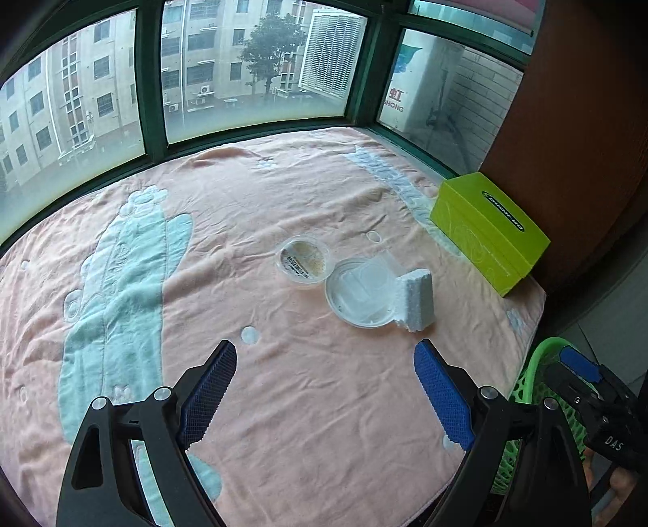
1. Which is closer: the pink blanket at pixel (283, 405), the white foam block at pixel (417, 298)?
the pink blanket
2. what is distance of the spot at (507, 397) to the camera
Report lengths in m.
around 0.235 meters
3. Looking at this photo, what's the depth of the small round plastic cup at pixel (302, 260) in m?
around 0.296 meters
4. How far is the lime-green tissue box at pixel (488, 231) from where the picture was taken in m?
around 0.327 meters
